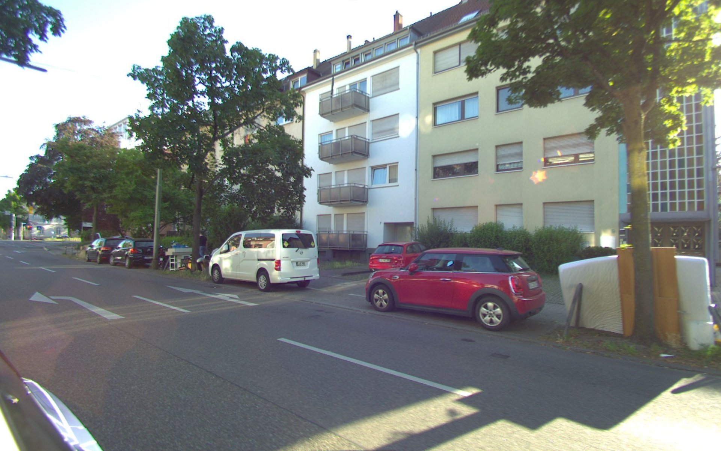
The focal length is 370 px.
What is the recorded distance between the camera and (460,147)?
61.6 ft

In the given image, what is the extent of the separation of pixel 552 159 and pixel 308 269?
470 inches

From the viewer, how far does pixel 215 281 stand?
506 inches

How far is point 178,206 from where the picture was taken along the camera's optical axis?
27866mm

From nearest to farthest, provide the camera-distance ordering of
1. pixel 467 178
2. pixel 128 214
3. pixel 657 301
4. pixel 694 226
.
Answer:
pixel 657 301 < pixel 694 226 < pixel 467 178 < pixel 128 214

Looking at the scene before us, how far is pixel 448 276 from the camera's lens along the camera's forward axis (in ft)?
23.8

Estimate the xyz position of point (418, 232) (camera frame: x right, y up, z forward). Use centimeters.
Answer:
(330, -43, 1951)

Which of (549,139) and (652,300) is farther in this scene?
(549,139)

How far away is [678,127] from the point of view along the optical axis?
321 inches

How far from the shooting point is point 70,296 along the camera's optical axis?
366 inches

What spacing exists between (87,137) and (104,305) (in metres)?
56.4

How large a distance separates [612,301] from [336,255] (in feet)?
61.8

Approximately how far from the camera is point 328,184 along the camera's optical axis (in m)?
25.3

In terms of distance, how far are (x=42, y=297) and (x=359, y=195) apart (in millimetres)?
15771

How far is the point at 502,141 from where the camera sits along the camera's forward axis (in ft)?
57.2

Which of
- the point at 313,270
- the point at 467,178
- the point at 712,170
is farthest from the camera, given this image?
the point at 467,178

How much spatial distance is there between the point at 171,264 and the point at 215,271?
202 inches

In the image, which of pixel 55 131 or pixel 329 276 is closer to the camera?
pixel 329 276

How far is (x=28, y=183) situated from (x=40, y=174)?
2871mm

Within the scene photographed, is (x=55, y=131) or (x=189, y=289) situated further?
(x=55, y=131)

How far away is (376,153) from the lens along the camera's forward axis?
22.5 metres

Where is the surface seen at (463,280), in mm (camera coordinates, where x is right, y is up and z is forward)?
(2033, -1012, 6999)

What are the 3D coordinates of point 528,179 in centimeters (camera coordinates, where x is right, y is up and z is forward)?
(771, 195, 1661)
